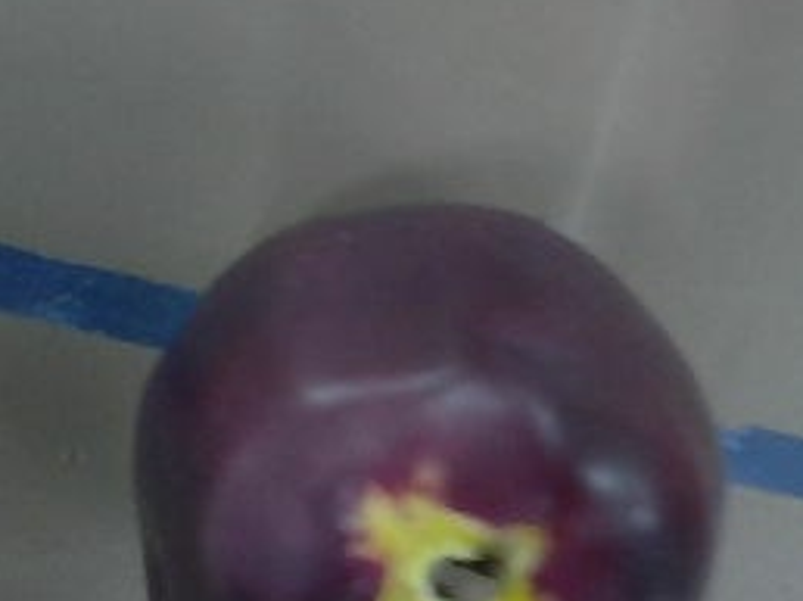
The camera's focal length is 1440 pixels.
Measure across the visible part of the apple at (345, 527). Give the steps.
Actual span ≈ 7.2 cm
Opposite edges: (141, 527), (717, 527)
Span in the image = 717 − 141 = 576 px
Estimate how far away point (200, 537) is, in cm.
16.7
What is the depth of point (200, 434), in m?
0.170
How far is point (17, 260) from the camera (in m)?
0.210
